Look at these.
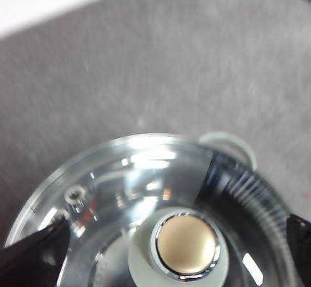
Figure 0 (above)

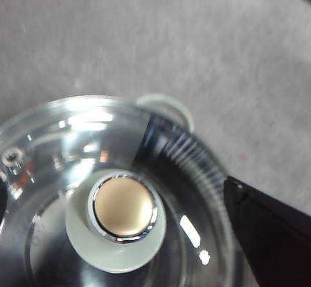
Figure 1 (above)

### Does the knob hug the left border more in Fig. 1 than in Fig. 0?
yes

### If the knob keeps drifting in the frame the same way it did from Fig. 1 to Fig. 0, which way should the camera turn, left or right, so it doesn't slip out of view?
right

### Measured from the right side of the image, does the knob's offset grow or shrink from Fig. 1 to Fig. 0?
shrink

